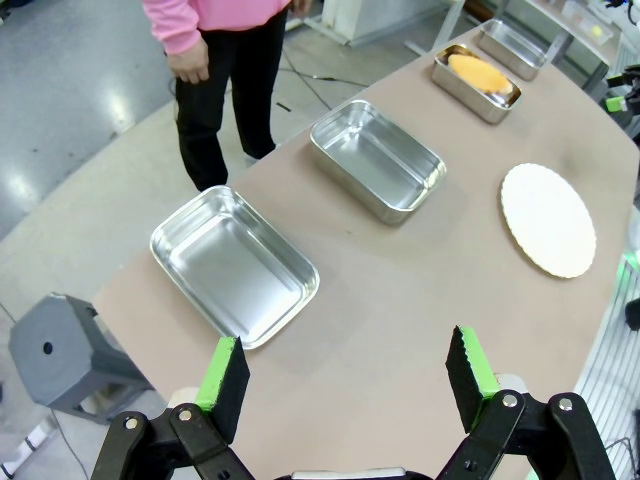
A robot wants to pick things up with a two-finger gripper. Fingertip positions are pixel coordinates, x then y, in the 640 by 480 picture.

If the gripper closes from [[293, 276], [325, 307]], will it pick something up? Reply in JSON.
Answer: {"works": false, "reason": "slips"}

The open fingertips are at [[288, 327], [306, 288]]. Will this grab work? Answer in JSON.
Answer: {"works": false, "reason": "too_narrow"}

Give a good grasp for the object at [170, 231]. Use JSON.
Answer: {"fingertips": [[242, 248], [281, 220]]}

